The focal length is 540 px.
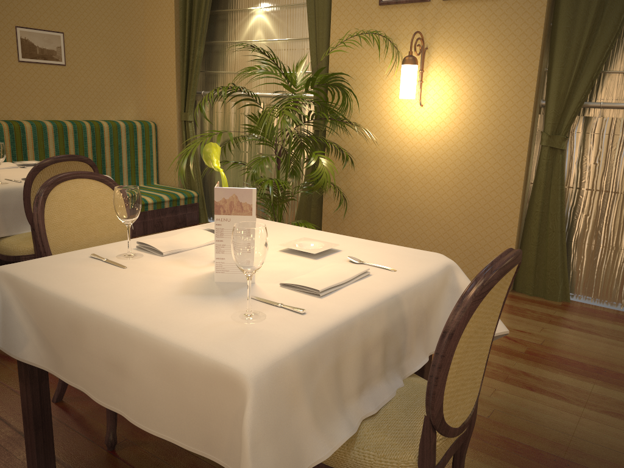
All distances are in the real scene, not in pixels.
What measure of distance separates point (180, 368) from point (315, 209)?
3706 millimetres

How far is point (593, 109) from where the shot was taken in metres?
3.60

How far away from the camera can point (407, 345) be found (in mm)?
1593

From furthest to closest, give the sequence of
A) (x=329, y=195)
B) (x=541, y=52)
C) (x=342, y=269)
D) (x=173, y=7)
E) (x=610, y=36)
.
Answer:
(x=173, y=7)
(x=329, y=195)
(x=541, y=52)
(x=610, y=36)
(x=342, y=269)

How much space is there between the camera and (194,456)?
6.45ft

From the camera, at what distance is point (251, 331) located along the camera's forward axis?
1.22m

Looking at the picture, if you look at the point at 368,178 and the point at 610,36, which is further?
the point at 368,178

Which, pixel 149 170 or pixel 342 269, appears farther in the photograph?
pixel 149 170

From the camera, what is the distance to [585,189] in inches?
144

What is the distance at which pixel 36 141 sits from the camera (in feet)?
15.6

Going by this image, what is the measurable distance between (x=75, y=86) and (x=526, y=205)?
418 cm

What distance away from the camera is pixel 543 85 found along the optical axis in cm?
371

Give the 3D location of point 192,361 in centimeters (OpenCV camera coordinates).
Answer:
(-25, 27, 112)

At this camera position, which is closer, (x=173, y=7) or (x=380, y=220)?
(x=380, y=220)

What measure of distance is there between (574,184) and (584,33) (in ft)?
3.21

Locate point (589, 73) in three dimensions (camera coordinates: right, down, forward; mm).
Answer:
(1740, -1007, 3388)

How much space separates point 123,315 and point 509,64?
324 centimetres

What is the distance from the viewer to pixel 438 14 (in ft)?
12.6

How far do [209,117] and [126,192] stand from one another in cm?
410

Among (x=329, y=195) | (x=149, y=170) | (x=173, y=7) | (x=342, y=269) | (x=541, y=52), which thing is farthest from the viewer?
(x=149, y=170)

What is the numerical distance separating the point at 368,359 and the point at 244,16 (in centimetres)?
452

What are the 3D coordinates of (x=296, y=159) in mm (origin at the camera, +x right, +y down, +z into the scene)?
(-134, -640, 4669)

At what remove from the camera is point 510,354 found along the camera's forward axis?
9.48 ft
